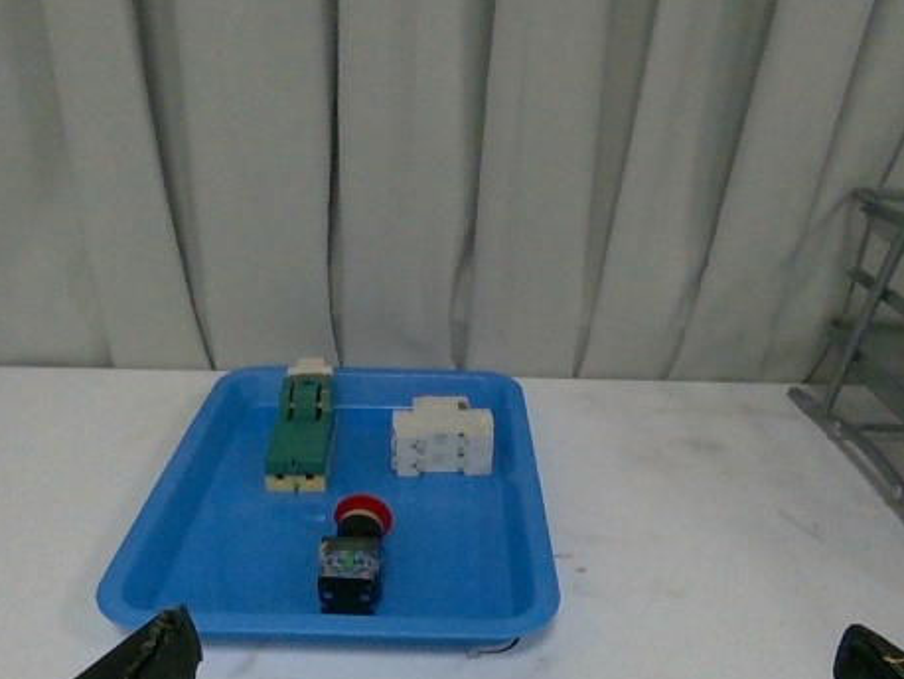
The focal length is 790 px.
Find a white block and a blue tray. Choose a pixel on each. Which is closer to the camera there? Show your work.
White block: pixel (445, 441), depth ≈ 60.4 cm
Blue tray: pixel (214, 559), depth ≈ 52.5 cm
Depths: 52.5 < 60.4
Answer: blue tray
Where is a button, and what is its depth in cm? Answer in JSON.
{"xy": [358, 551], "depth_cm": 48.4}
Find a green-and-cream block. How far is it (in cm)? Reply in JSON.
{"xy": [302, 429], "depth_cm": 62.3}
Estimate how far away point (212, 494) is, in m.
0.59
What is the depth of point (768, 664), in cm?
45.6
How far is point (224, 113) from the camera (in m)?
0.62
